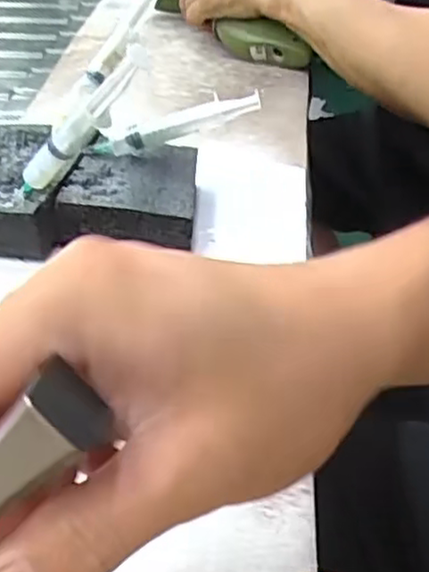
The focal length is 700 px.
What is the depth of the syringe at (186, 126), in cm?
48.6
